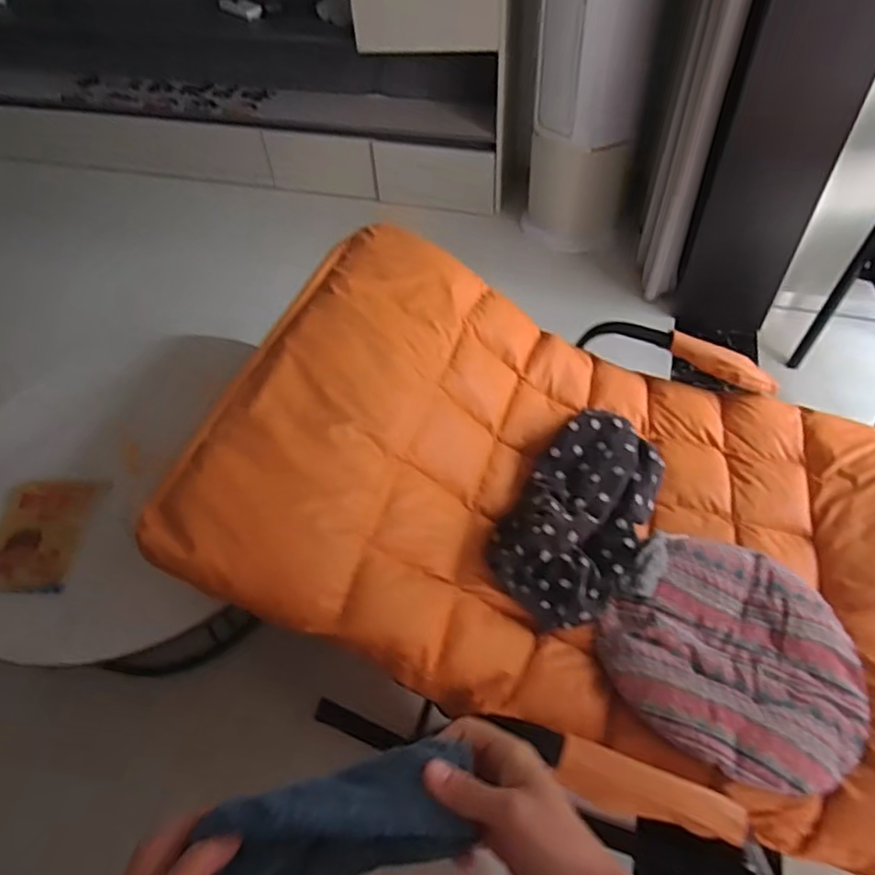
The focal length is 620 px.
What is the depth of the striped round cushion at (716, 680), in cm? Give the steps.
Endpoints: (613, 594), (865, 751)
Real size: about 47.8 cm
Apparent size = sqrt((865 - 613)^2 + (751 - 594)^2) = 297 px
Distance from the camera = focal length * real size / apparent size = 620 * 47.8 / 297 = 99.8 cm
